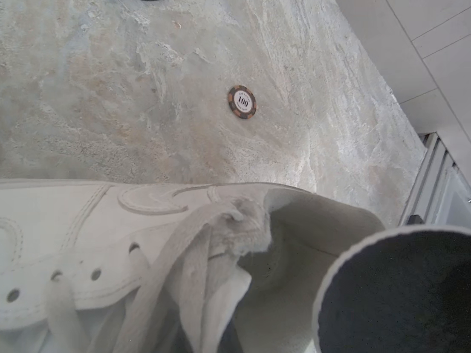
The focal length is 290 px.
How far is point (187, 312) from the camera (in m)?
0.082
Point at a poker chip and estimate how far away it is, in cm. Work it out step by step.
Position in the image: (241, 98)
Edges: (231, 88), (252, 115)
Size in pixels = √((252 - 231)² + (115 - 88)²) = 34 px
True size ≈ 3.9 cm
Distance = focal length · true size / size in pixels = 290 · 3.9 / 34 = 33.3 cm
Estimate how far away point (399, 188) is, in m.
0.466
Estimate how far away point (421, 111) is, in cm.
56.4
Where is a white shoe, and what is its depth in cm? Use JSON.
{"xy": [34, 309], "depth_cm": 11.4}
